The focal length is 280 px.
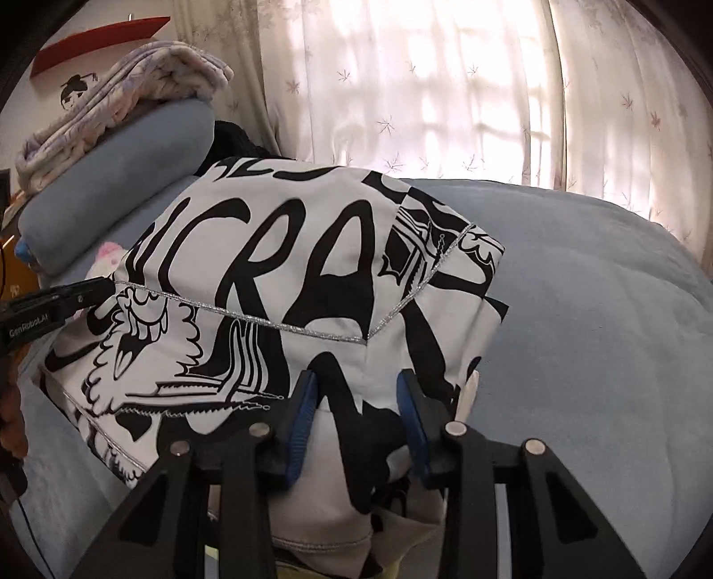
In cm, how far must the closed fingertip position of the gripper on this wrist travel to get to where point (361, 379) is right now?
1.1

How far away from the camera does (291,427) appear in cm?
8.1

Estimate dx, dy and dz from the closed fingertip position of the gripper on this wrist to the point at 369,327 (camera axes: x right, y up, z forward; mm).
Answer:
(4, 27, 2)

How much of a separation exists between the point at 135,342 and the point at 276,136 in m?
1.058

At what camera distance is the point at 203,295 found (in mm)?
135

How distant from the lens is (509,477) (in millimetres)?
63

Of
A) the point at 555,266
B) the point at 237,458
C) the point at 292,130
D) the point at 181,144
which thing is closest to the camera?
the point at 237,458

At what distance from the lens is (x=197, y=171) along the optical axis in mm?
624

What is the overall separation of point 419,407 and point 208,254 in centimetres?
14.1

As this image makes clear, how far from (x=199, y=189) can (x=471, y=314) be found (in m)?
0.216

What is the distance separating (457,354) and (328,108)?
99.7 cm

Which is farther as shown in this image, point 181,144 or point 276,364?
point 181,144

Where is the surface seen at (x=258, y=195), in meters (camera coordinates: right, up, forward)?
(-0.069, 0.076, 0.167)

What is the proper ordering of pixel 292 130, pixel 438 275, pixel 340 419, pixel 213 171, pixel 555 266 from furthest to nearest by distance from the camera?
pixel 292 130 → pixel 555 266 → pixel 213 171 → pixel 438 275 → pixel 340 419

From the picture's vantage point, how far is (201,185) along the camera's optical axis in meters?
0.181

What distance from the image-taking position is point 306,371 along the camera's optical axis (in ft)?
0.370

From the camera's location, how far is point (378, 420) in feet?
0.350

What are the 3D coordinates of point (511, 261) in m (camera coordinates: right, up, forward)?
(0.274, 0.081, 0.433)

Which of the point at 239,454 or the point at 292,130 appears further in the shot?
the point at 292,130

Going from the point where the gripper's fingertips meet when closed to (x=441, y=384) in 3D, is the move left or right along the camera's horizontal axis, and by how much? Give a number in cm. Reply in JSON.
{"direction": "right", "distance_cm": 3.9}

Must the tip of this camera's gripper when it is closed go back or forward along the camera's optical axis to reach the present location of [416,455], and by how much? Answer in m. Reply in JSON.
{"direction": "back", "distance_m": 0.051}

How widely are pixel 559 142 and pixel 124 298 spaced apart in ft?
3.491

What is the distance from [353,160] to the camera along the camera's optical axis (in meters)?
0.895

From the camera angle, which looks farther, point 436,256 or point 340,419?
point 436,256

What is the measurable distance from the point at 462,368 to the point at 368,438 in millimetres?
64

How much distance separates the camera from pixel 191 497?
0.049m

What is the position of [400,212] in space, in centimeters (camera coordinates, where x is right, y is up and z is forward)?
(2.6, 5.9, 16.3)
